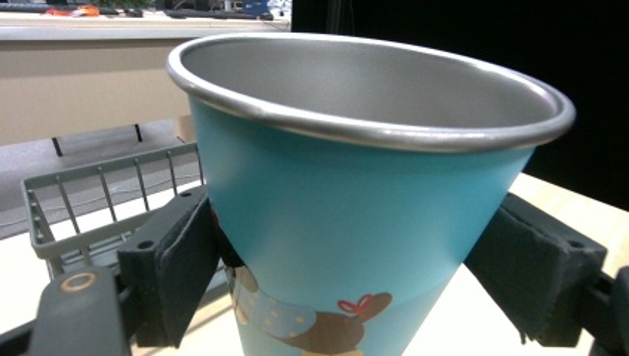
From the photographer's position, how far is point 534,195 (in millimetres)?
471

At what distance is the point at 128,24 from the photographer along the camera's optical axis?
1299mm

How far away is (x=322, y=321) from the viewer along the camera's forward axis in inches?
2.72

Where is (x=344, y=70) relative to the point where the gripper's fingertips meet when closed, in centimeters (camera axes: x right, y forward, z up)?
(0.2, 1.0, 4.9)

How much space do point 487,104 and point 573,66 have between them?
3.156 ft

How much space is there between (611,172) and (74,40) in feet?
5.877

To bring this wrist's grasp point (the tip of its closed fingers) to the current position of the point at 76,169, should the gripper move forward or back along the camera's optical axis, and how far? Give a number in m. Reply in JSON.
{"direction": "forward", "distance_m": 0.128}

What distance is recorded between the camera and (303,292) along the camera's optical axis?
0.216ft

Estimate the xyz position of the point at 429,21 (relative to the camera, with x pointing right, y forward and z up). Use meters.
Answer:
(0.387, 1.081, 0.530)

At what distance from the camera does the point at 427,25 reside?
1093 mm

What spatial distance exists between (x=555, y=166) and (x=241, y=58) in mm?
1064

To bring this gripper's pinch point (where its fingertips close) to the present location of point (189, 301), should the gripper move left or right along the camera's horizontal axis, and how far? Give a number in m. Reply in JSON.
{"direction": "left", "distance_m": 0.040}

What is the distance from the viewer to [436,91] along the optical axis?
10.8 cm

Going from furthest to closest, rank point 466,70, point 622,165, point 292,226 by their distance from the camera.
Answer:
1. point 622,165
2. point 466,70
3. point 292,226

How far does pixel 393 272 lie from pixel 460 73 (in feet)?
0.226

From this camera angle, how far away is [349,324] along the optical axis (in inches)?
2.72

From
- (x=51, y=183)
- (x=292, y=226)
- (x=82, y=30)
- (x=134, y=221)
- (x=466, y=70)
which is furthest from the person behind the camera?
(x=82, y=30)

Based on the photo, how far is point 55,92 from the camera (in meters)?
1.249

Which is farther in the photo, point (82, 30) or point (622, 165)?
point (82, 30)

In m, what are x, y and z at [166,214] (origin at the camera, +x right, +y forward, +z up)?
(-0.036, 0.078, -0.009)

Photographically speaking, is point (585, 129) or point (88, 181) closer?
point (585, 129)

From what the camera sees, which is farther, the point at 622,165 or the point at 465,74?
the point at 622,165

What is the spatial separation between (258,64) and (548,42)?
3.303 ft

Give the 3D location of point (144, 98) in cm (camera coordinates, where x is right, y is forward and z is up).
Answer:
(-78.5, 147.9, 36.8)

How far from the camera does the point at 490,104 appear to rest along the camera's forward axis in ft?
0.296

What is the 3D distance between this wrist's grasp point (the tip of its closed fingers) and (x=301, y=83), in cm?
4.5

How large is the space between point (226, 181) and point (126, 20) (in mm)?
1596
